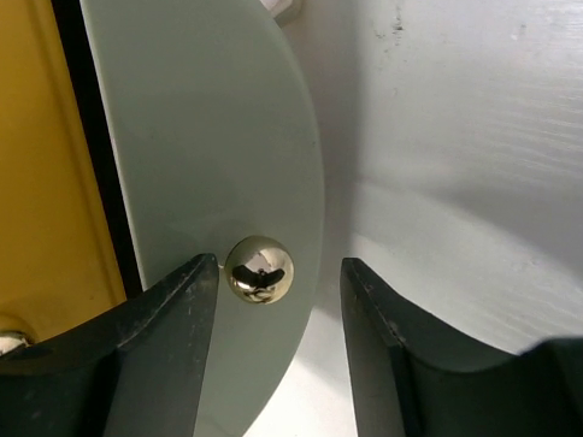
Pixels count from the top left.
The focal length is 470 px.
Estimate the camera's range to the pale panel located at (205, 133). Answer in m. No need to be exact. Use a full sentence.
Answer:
Along the camera's viewing axis, the pale panel located at (205, 133) is 0.14 meters out.
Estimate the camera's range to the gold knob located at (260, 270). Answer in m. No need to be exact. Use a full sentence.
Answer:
Along the camera's viewing axis, the gold knob located at (260, 270) is 0.15 meters out.
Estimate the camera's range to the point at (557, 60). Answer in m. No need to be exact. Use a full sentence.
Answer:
Along the camera's viewing axis, the point at (557, 60) is 0.12 meters out.
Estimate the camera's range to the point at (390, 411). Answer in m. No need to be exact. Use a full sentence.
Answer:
Along the camera's viewing axis, the point at (390, 411) is 0.08 meters out.
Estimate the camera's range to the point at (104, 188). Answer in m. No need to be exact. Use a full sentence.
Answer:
Along the camera's viewing axis, the point at (104, 188) is 0.14 meters out.
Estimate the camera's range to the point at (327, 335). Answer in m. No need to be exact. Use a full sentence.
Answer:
Along the camera's viewing axis, the point at (327, 335) is 0.26 meters out.
